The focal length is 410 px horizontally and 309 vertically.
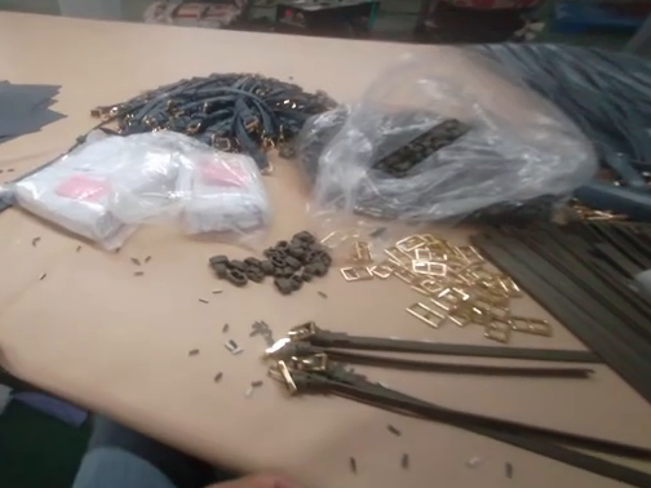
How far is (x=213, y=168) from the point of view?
475 millimetres

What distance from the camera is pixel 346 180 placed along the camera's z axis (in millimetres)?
500

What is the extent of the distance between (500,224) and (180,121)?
43.6cm

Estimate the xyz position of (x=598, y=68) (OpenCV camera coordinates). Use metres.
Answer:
(0.479, -0.448, 0.992)

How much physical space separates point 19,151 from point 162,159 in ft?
1.025

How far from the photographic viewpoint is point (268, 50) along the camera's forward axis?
153.3cm

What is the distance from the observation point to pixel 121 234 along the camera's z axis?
0.427 m

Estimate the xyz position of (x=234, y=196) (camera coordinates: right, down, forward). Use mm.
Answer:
(-99, -72, 458)

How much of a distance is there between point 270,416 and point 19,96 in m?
0.829

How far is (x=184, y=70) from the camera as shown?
5.094 ft

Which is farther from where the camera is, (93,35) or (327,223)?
(93,35)

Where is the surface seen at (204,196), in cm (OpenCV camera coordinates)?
(-13.3, -7.3, 45.6)

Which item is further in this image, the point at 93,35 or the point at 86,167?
the point at 93,35

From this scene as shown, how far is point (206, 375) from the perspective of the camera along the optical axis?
1.131ft

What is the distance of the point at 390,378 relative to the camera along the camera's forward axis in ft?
1.275

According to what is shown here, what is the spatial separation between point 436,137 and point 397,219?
19.2cm

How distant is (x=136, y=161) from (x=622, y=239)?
52.8 centimetres

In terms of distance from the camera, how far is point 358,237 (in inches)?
19.98

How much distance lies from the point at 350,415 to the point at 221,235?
0.251 m

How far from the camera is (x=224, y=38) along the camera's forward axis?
150.7 centimetres
